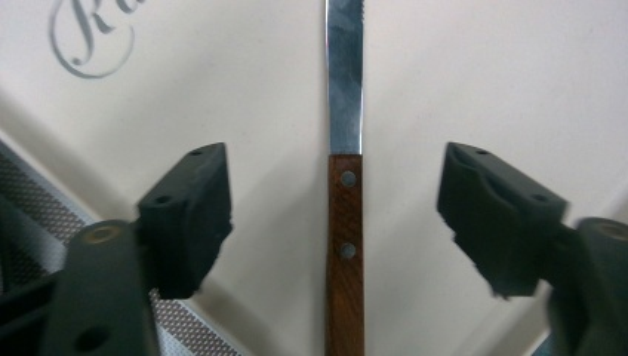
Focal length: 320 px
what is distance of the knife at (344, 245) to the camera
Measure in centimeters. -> 11.5 cm
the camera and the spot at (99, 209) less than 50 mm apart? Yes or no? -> No
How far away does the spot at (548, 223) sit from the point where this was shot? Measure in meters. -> 0.069 m
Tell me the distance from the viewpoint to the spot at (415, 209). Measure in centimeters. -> 13.8 cm
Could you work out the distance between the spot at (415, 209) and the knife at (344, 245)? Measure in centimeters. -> 4.1 cm
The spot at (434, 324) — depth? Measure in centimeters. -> 14.1 cm
